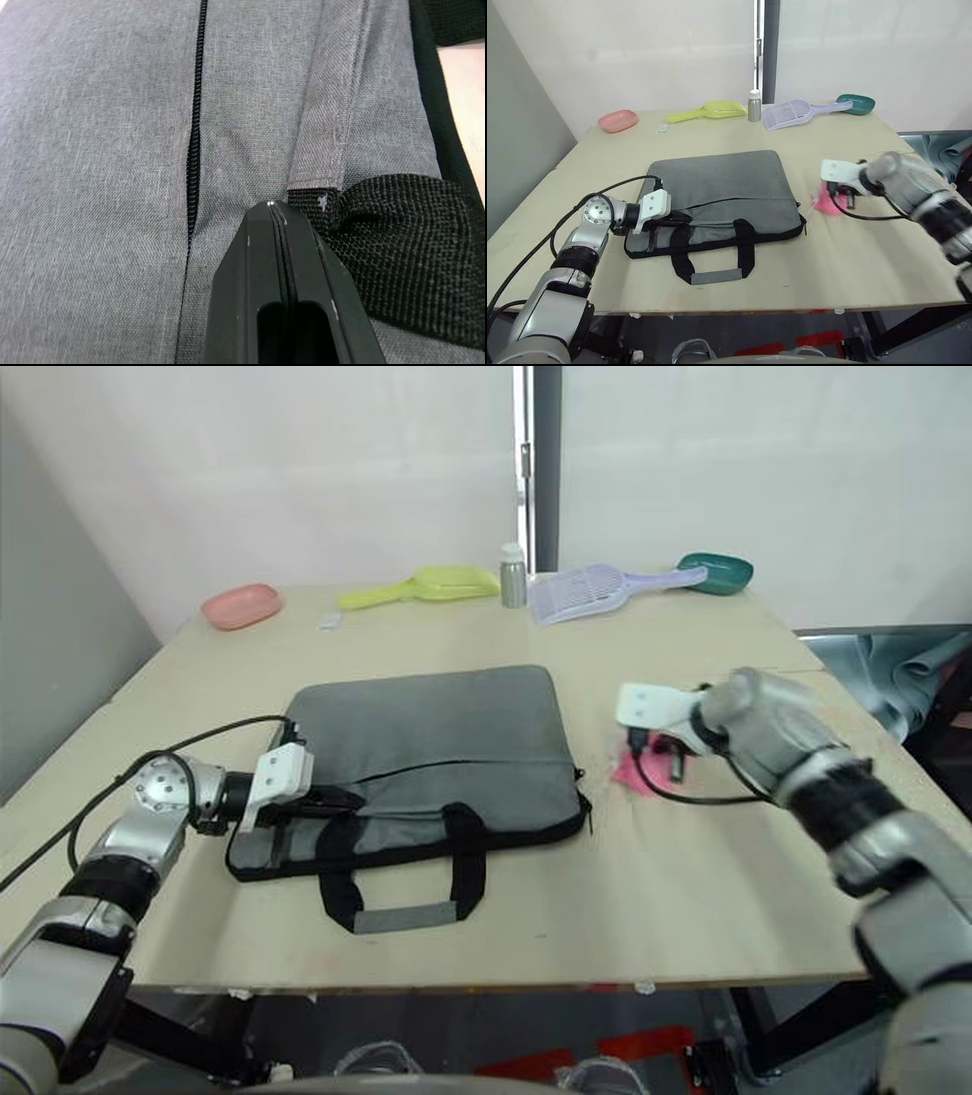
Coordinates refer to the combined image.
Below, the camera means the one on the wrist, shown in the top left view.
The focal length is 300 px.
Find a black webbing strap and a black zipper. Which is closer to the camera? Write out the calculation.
Black webbing strap: at (393, 242), depth ~ 7.8 cm
Black zipper: at (196, 152), depth ~ 10.7 cm
Comparison: 7.8 < 10.7
Closer: black webbing strap
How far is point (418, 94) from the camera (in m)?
0.108
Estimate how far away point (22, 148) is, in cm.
11.8
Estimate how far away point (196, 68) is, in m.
0.120
